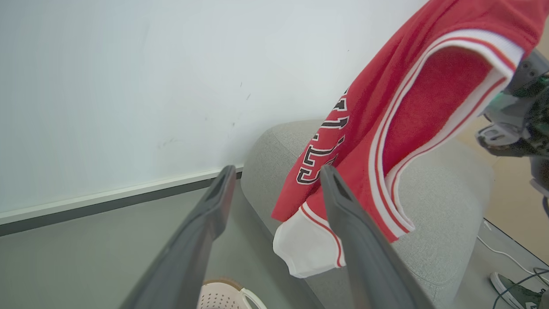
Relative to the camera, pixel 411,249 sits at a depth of 37.2 centimeters.
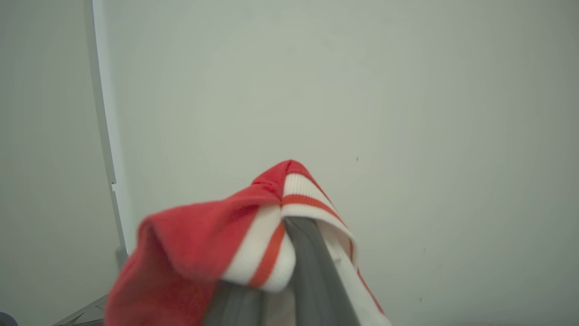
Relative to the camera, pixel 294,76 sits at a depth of 52.7 centimeters.
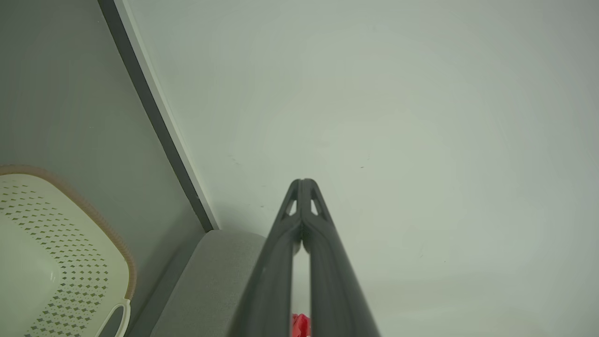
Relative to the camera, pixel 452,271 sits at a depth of 87.4 centimeters.
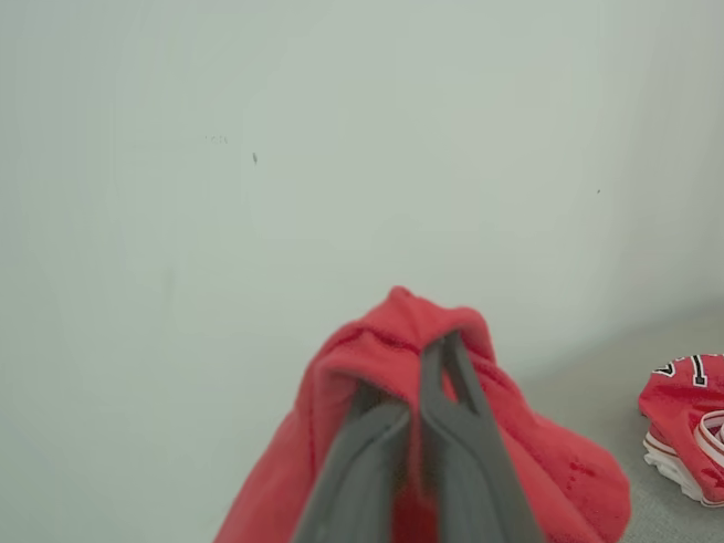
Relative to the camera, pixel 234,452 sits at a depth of 59.1 centimeters.
